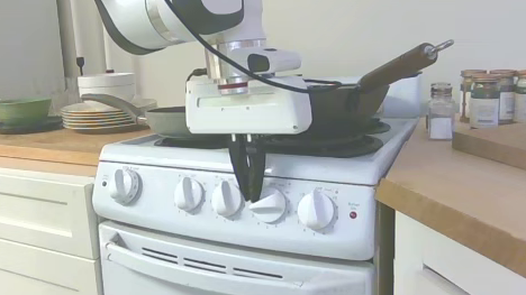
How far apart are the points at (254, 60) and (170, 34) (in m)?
0.109
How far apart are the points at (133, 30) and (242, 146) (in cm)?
21.4
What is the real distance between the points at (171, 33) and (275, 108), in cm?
16.0
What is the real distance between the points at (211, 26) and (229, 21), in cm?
2.8
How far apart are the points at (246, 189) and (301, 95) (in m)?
0.160
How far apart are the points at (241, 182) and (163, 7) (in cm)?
26.8
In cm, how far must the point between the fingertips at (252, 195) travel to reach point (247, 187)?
1.5
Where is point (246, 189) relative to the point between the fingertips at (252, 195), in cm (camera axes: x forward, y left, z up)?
-0.7, 0.8, 1.1
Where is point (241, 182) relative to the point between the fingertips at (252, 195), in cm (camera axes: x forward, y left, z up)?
-0.4, 1.6, 2.0
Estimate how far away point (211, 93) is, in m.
0.635
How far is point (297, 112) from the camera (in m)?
0.550
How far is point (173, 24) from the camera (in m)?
0.510
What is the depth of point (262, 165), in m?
0.629
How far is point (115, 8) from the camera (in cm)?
55.7
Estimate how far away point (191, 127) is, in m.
0.669
